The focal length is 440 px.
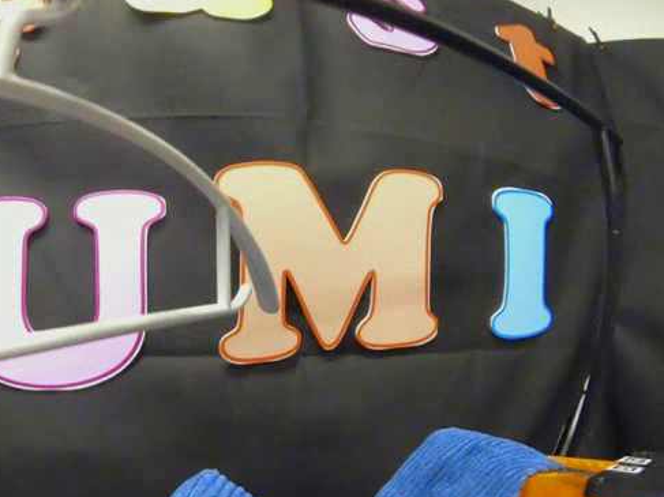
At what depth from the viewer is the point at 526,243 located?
695 millimetres

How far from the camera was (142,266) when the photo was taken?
52.0cm

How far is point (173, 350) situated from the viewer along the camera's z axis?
19.71 inches

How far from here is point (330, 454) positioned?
0.57m

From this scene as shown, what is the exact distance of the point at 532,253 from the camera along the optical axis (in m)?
0.70

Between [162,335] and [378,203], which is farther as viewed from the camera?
[378,203]

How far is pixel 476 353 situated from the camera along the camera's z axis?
66.8cm

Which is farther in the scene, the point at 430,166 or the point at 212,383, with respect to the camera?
the point at 430,166

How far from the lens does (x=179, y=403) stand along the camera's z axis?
1.612ft

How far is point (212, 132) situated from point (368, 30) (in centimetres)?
36.3

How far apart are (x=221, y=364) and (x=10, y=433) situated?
30.7 centimetres

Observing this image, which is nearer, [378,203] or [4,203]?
[4,203]

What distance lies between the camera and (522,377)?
0.68 meters

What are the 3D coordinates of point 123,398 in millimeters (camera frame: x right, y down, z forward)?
(-256, 209, 463)

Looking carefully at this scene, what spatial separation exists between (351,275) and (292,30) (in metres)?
0.44

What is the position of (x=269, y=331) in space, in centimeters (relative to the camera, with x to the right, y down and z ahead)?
(-8.0, 12.2, 54.9)

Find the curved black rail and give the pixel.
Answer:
(372, 7)

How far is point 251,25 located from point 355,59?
16.7 centimetres
